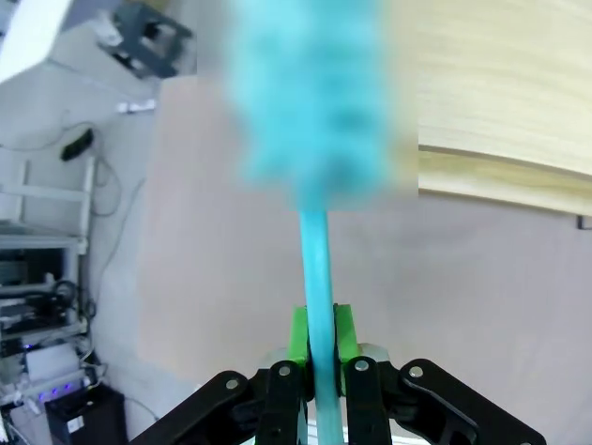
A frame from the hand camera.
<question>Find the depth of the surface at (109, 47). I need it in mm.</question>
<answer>1383 millimetres</answer>
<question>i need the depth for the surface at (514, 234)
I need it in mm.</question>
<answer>451 millimetres</answer>
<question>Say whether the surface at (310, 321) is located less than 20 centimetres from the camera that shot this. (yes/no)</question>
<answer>Yes</answer>
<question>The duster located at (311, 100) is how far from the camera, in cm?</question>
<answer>10 centimetres</answer>
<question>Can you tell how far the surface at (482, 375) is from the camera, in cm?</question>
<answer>45 centimetres</answer>
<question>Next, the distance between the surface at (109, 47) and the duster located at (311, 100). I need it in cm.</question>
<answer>181 centimetres</answer>
